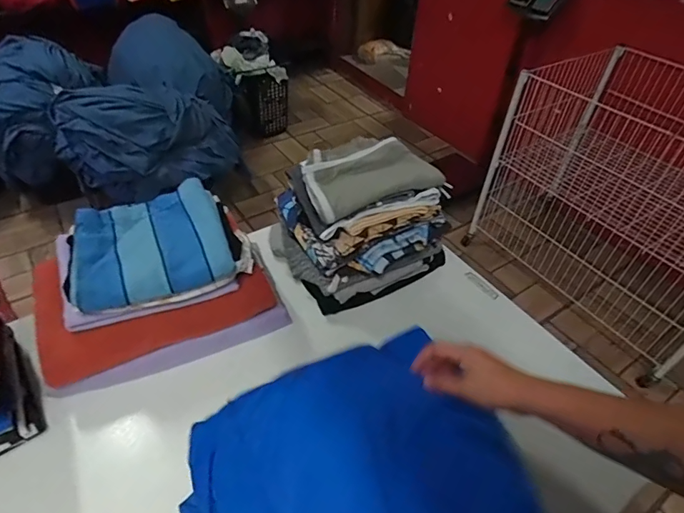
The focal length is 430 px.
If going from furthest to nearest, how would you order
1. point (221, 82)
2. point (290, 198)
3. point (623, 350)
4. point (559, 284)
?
point (221, 82)
point (559, 284)
point (623, 350)
point (290, 198)

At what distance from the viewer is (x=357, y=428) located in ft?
1.820

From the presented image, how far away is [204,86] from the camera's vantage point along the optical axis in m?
2.070

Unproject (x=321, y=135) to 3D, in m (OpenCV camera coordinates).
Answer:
(-0.130, -0.781, 2.741)

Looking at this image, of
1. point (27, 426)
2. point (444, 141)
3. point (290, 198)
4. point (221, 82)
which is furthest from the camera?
point (444, 141)

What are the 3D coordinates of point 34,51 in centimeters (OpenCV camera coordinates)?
(-122.0, -81.3, 168.2)

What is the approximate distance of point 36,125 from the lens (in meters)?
1.660

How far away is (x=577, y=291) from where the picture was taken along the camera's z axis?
1.741 meters

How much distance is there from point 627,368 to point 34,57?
252.6 centimetres

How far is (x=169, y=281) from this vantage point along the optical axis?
591mm

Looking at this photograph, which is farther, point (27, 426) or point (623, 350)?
point (623, 350)

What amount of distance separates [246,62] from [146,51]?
65.9 centimetres

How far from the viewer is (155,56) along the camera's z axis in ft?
6.227

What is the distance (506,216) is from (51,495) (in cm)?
201.8

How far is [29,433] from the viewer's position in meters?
0.570

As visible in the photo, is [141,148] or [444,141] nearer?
[141,148]

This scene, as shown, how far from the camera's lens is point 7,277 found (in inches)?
70.32

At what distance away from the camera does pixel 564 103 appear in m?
1.585

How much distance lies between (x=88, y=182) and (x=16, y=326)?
1.120 metres

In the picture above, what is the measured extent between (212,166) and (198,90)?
52.9 cm

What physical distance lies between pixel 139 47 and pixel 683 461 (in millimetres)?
2195

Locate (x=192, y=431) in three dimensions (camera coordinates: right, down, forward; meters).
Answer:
(-0.211, 0.248, 0.601)
